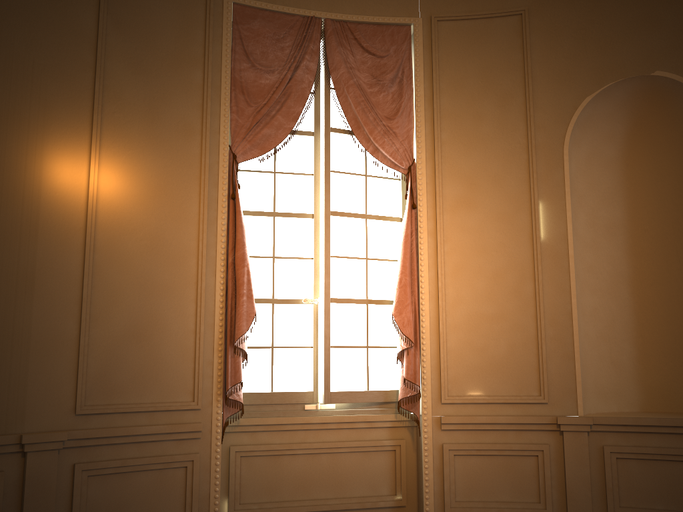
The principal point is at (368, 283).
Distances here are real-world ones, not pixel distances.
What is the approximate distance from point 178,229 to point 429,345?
5.93 feet

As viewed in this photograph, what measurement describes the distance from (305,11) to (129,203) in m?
1.90

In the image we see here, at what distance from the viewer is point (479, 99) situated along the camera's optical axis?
14.0 ft

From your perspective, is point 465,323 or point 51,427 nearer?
point 51,427

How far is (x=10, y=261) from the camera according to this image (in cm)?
315

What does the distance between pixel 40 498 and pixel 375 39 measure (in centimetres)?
364

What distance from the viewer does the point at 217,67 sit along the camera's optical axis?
3.98 m

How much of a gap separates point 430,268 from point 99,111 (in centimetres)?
231

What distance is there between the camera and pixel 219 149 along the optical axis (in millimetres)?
3910

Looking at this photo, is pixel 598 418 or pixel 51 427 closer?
pixel 51 427

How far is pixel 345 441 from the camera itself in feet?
13.4

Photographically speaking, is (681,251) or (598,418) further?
(681,251)

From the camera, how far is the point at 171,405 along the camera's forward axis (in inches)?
140

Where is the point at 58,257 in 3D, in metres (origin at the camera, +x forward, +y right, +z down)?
(3.31, -1.74, -0.14)

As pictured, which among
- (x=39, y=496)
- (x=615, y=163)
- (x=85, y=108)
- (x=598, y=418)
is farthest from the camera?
(x=615, y=163)

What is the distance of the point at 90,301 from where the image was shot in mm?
3393

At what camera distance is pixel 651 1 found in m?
4.00

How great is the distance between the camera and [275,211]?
4.22 m

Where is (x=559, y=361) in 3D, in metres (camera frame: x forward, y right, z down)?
(3.92, 1.26, 0.51)

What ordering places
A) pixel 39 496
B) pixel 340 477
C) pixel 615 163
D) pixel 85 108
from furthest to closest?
pixel 615 163, pixel 340 477, pixel 85 108, pixel 39 496

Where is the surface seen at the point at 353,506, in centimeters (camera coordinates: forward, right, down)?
(402, -11, 151)

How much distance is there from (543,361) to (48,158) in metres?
3.26

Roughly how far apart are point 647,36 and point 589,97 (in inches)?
20.9
